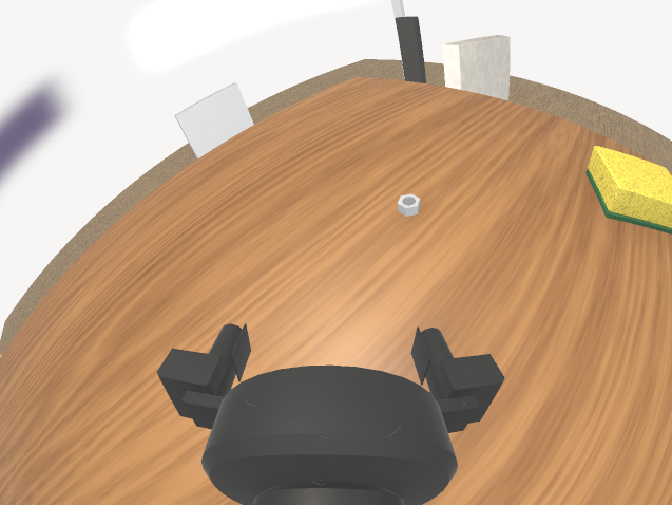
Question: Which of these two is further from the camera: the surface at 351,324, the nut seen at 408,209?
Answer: nut seen at 408,209

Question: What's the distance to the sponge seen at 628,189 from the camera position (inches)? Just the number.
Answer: 5.0

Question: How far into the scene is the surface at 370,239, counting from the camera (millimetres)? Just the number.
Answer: 200

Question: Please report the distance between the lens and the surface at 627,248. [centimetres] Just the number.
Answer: 13.1

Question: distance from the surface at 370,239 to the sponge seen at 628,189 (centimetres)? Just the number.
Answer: 22.3

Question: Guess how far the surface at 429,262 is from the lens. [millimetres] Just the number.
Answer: 174

